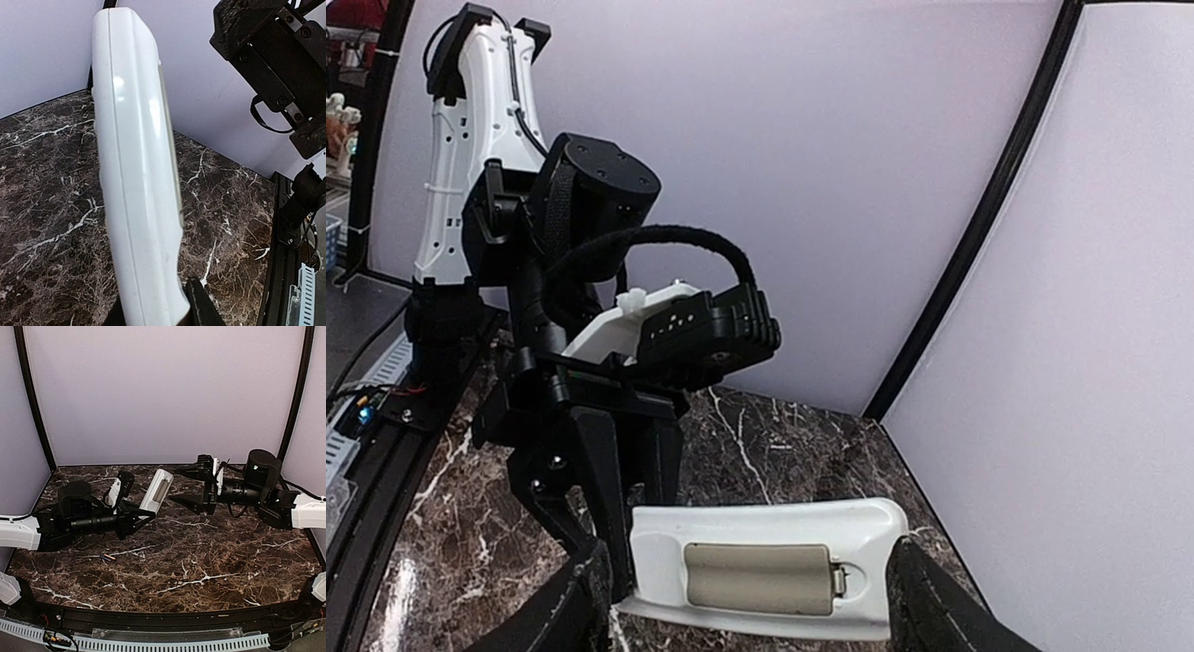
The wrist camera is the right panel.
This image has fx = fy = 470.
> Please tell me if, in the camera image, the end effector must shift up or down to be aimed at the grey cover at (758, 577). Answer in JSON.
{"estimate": "down"}
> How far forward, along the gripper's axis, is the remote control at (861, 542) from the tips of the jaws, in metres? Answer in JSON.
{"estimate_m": 0.025}
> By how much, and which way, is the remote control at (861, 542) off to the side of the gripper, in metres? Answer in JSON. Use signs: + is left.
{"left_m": -0.034}
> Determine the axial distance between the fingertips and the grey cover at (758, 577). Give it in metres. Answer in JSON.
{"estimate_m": 0.028}
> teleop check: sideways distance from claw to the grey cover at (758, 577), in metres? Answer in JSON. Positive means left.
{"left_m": -0.003}
